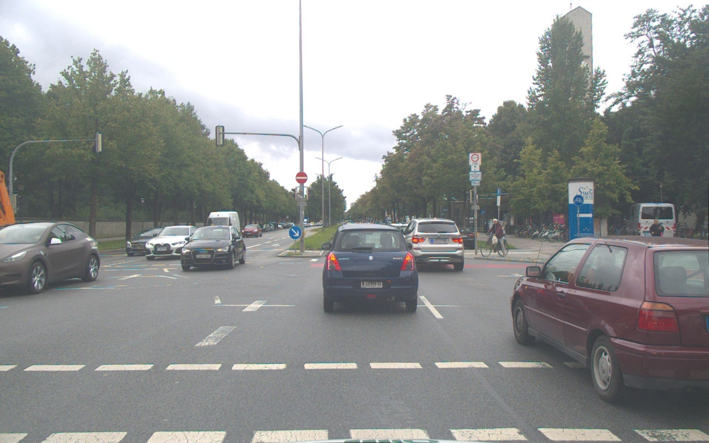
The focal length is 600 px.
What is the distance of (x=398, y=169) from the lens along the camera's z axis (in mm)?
66220

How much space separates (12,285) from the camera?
1355 centimetres

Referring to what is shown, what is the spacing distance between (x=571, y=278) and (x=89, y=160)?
36356mm

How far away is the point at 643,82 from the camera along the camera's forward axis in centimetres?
6174

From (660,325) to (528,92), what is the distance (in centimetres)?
6292

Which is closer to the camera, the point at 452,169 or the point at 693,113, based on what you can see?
the point at 693,113

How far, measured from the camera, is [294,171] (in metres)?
29.6

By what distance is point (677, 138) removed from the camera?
4059cm

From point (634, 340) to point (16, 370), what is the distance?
6.04 metres

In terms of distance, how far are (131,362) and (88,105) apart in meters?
39.9

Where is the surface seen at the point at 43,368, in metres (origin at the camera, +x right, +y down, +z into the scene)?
(-3.34, 1.51, 6.28)

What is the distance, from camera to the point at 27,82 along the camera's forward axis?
131ft

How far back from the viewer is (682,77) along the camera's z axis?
39702mm

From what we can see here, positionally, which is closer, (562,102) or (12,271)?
(12,271)

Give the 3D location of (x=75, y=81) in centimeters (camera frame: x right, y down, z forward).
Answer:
(-1900, -868, 3981)

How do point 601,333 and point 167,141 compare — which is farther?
point 167,141

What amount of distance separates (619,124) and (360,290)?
5131cm

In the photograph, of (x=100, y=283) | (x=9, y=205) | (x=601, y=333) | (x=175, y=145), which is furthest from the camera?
(x=175, y=145)

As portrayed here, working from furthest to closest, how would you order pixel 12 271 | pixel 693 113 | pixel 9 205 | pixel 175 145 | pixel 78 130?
pixel 175 145
pixel 78 130
pixel 693 113
pixel 9 205
pixel 12 271

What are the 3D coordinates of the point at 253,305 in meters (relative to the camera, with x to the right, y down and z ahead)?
(-2.01, 1.58, 11.19)

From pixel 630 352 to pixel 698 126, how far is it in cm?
3842

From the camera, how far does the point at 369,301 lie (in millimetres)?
9557

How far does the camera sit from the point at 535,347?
726cm
